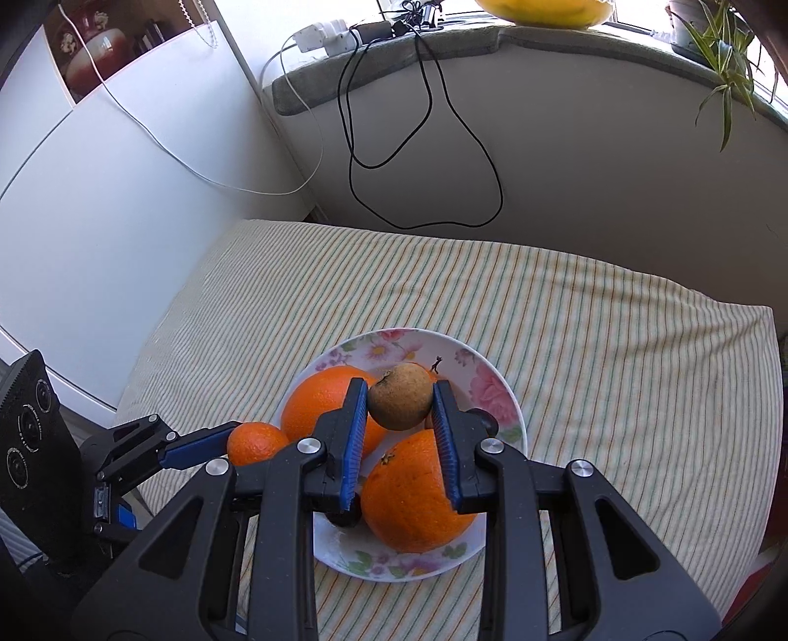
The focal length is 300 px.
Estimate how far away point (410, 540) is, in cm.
11.2
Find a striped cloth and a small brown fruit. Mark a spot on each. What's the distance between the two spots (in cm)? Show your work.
Striped cloth: pixel (591, 344), depth ≈ 19.9 cm
Small brown fruit: pixel (400, 404), depth ≈ 10.8 cm
Gap across the image ≈ 15.0 cm
Depth gap = 19.9 - 10.8 = 9.1 cm
Distance = √(gap across the image² + depth gap²) = √(15.0² + 9.1²) = 17.5 cm
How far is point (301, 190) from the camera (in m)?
0.626
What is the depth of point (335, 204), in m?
0.625
